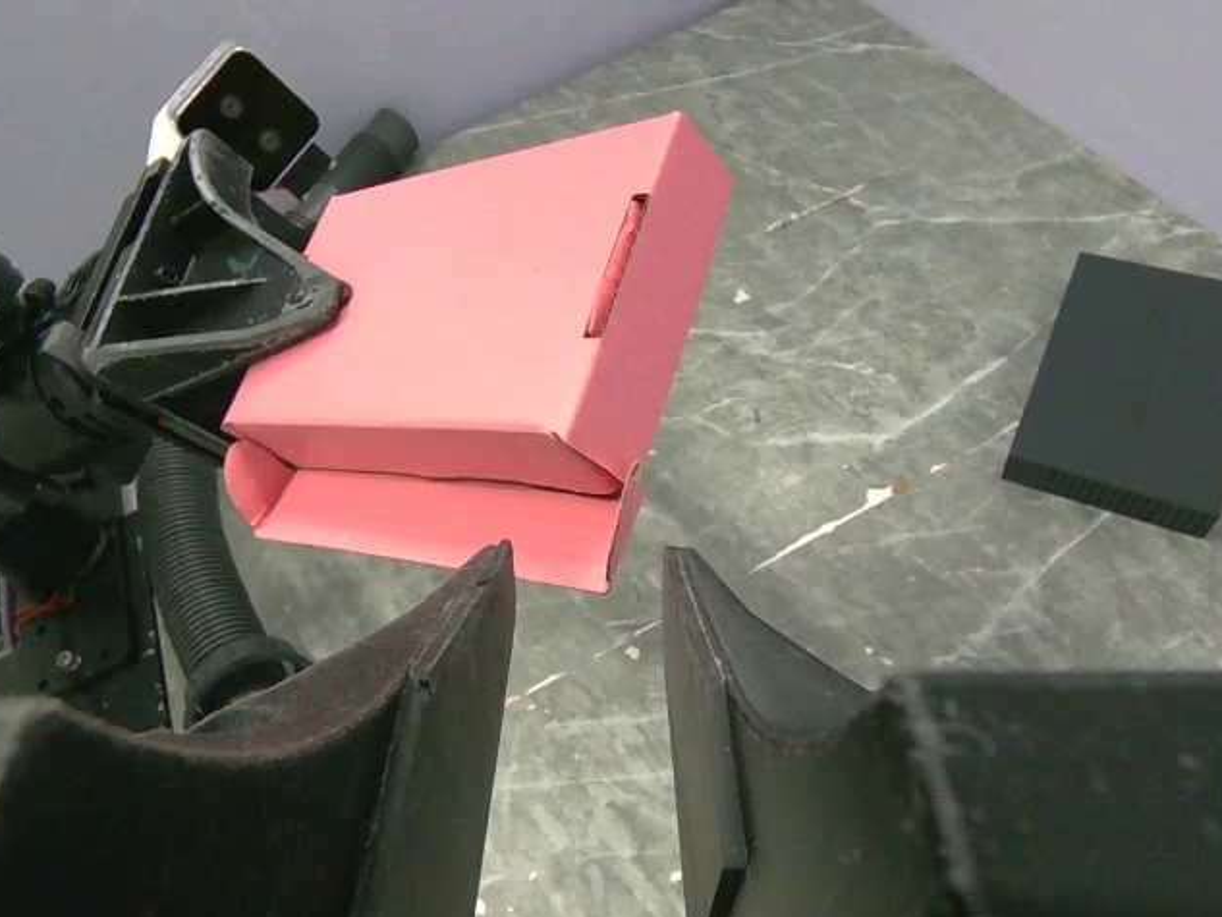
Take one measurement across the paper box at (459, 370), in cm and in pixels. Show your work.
Physical span ~ 10.4 cm
Endpoints: (403, 559), (526, 150)
Span in the image = sqrt((526 - 403)**2 + (559 - 150)**2) = 427 px
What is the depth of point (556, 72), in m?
0.778
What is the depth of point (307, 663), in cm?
44.9
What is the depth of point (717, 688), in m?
0.082
